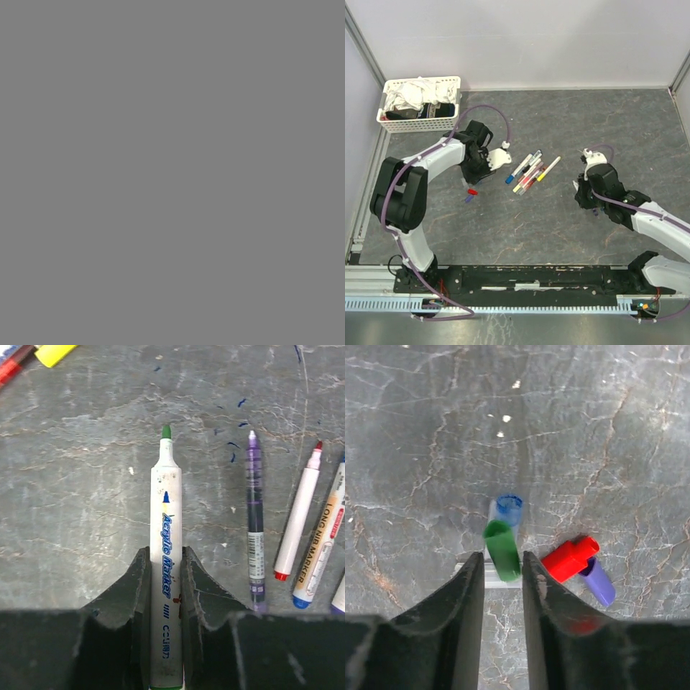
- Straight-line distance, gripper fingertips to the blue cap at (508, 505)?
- Roughly 0.026m.
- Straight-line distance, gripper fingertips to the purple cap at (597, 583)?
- Roughly 0.055m.
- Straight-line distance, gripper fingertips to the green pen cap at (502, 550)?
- Roughly 0.020m.
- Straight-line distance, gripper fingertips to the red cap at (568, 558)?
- Roughly 0.034m.
